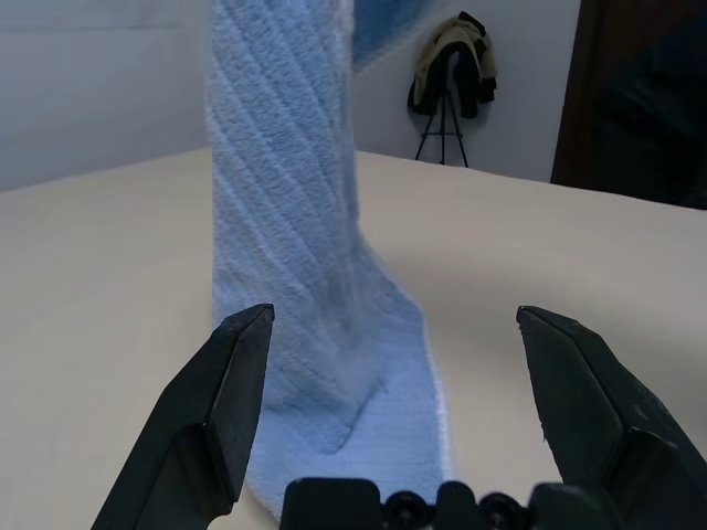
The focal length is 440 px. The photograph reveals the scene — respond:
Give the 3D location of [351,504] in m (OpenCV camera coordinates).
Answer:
(0.000, 0.032, 0.060)

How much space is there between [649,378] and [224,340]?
0.279 metres

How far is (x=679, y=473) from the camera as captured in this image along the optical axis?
0.064m

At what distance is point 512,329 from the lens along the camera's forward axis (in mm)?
320

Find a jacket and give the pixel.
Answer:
(468, 80)

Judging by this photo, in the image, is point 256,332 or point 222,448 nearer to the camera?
point 222,448

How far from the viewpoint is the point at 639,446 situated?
7.0 centimetres

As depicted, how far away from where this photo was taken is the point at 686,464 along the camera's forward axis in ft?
0.210

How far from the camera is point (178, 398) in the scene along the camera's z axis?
0.079 meters

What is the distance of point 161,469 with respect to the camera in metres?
0.066

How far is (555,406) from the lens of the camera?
96 millimetres

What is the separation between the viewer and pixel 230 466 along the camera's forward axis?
8.3cm

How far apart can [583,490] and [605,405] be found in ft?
0.066

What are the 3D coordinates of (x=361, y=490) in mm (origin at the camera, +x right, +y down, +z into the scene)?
(1, 32, 63)

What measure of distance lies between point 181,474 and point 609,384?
0.251 feet

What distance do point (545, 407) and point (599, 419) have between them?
24 millimetres

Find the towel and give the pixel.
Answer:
(287, 199)

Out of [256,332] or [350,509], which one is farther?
[256,332]
